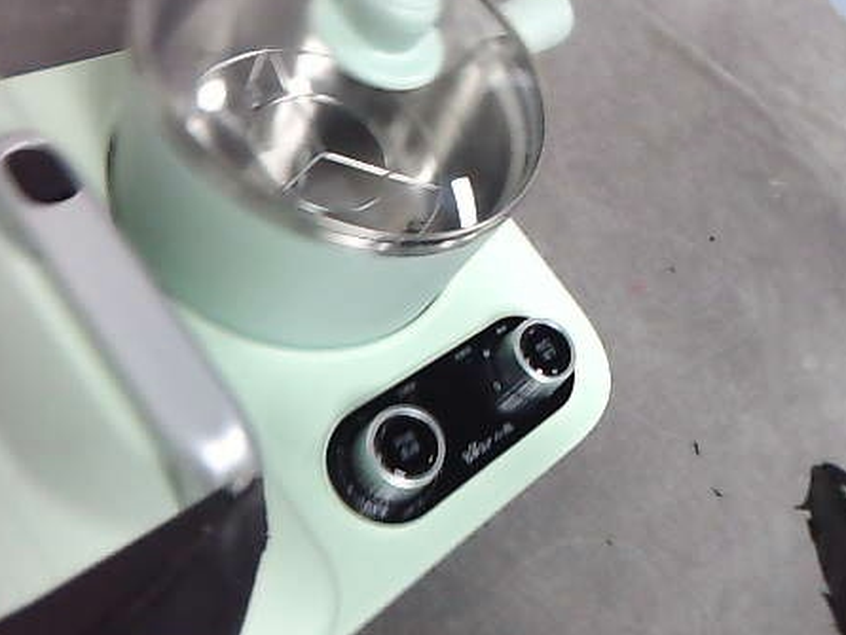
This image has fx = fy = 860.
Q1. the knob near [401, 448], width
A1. 3.7 cm, roughly.

